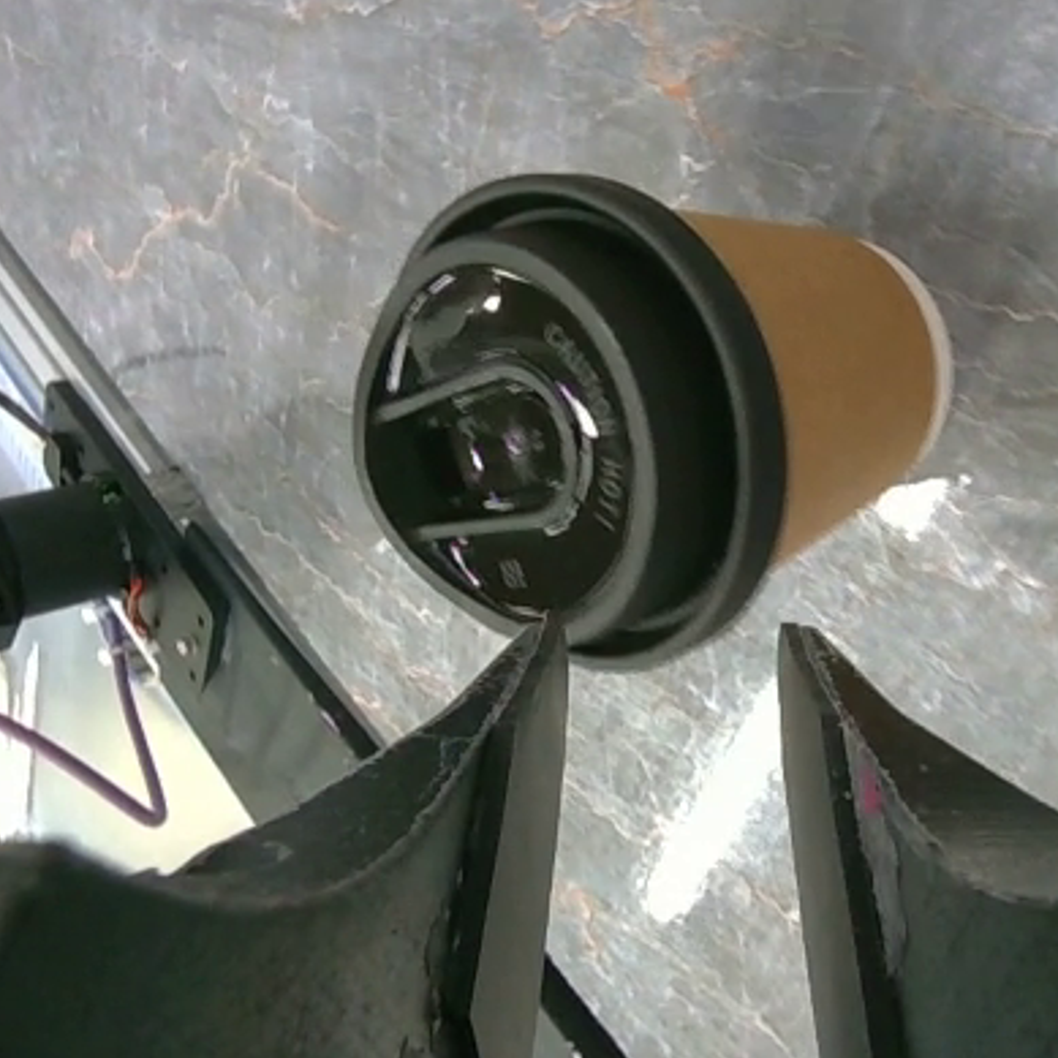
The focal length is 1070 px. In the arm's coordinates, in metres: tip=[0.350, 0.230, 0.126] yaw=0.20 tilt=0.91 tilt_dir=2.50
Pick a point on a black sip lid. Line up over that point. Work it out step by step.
Black sip lid: at (572, 444)
Where the gripper would land: (1013, 498)
Gap right in the picture ≈ -0.028 m
Gap up in the picture ≈ 0.024 m
Picture right, in the arm's axes = (cos(yaw), sin(yaw)) = (cos(0.20), sin(0.20)) = (0.980, 0.199)
Picture up, in the arm's axes = (-sin(yaw), cos(yaw)) = (-0.199, 0.980)
Move = gap right · picture right + gap up · picture up = -0.028 · (0.980, 0.199) + 0.024 · (-0.199, 0.980) = (-0.032, 0.018) m
Target = tip + move = (0.350, 0.230) + (-0.032, 0.018) = (0.318, 0.248) m
Length of the move = √((-0.032)² + 0.018²) = 0.037 m
Lined up before moving (within 0.02 m)? 0.037 ≥ 0.02, so no
